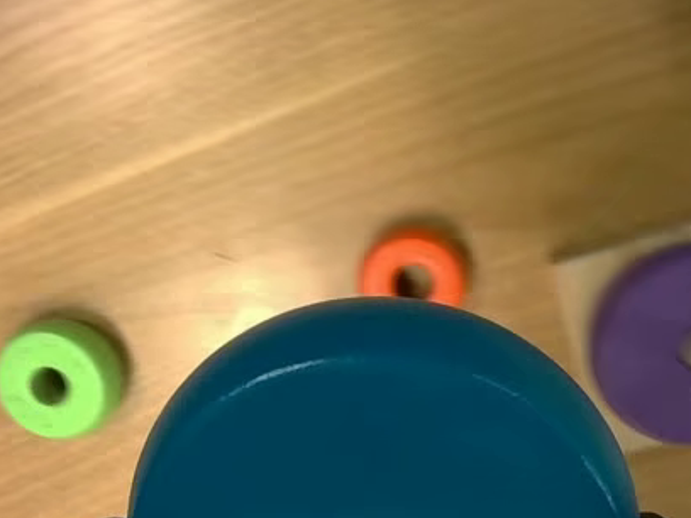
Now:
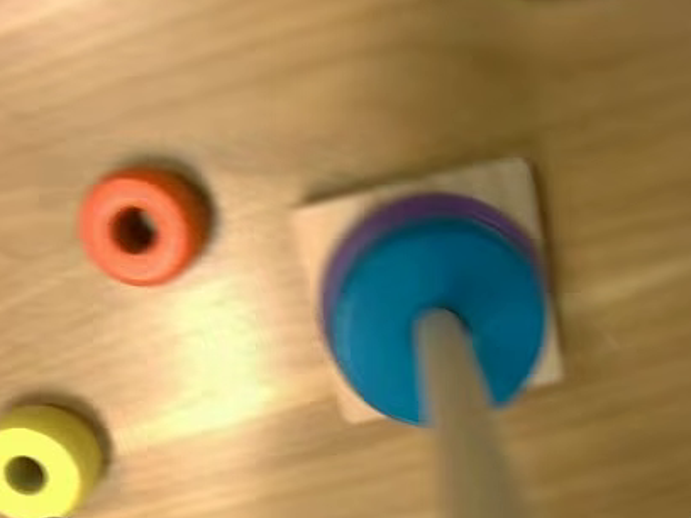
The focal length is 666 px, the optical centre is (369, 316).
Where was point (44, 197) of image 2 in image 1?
[315, 256]
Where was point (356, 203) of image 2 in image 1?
[615, 256]
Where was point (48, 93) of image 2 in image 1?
[324, 165]
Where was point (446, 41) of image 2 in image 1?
out of view
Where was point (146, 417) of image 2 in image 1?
hidden
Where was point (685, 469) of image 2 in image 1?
out of view
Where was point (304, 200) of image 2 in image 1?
[561, 253]
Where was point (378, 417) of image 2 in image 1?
[623, 450]
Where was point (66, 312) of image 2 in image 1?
hidden
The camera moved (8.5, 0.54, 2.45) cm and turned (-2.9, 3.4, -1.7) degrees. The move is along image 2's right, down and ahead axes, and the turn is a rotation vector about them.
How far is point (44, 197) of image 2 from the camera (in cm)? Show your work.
In image 1: (315, 256)
Lens distortion: small
With the camera's turn undone = (315, 256) rotated by (2.9, -3.4, 1.7) degrees = (277, 219)
Disparity in x = 277 - 44 = 233 px
Pixels from centre = 277 - 369 = -92 px
Depth = (focal length * move right - pixels from centre * move ahead) / disparity = (666 * 8.5 - (-92) * 2.45) / 233 = (5661 - (-225.4)) / 233 = 5886.4 / 233 = 25.3 cm
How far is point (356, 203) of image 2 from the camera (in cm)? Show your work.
In image 1: (615, 256)
Lens distortion: small
With the camera's turn undone = (615, 256) rotated by (2.9, -3.4, 1.7) degrees = (574, 230)
Disparity in x = 574 - 356 = 218 px
Pixels from centre = 574 - 369 = 205 px
Depth = (focal length * move right - pixels from centre * move ahead) / disparity = (666 * 8.5 - 205 * 2.45) / 218 = (5661 - 502.25) / 218 = 5158.75 / 218 = 23.7 cm
